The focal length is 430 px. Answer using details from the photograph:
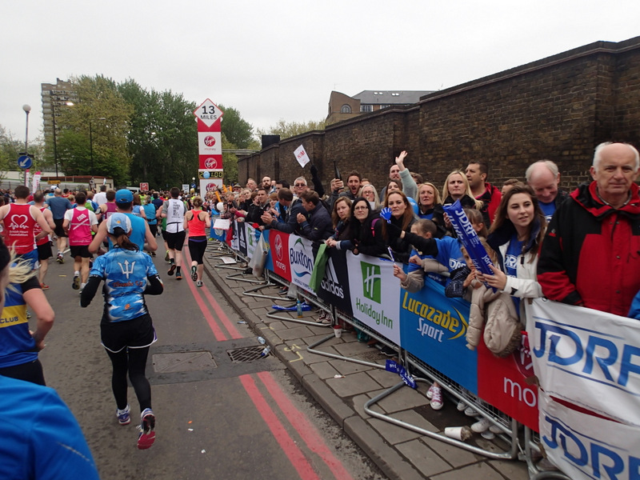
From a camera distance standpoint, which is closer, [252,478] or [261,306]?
[252,478]

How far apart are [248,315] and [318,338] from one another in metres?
1.65

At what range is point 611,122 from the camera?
25.4 ft

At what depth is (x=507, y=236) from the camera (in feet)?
11.5

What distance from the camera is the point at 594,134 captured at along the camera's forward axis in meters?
7.73

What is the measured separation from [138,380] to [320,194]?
6.40m

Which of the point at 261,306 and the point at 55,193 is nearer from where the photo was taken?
the point at 261,306

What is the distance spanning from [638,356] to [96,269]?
3868 mm

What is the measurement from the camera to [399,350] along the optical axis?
15.4 feet

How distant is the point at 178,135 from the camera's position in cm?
5909

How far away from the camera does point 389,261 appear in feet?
15.6

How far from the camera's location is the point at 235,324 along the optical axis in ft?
23.2

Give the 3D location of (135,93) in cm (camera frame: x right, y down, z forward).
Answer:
(-2499, -1989, 5825)

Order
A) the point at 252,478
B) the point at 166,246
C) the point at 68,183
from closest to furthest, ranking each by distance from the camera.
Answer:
1. the point at 252,478
2. the point at 166,246
3. the point at 68,183

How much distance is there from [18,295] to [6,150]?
261 feet

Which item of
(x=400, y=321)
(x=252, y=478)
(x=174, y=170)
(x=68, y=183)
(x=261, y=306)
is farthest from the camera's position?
(x=174, y=170)

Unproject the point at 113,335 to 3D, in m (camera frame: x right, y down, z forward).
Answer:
(-1.77, 0.82, 3.68)

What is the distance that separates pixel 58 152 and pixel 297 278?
5599cm

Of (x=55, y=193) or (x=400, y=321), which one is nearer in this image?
(x=400, y=321)

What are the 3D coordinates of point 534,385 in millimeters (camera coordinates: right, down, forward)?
(1475, 1001, 2963)

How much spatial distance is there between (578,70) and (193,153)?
191ft

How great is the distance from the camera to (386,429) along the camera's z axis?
3.71 meters

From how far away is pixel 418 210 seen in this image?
5516 millimetres
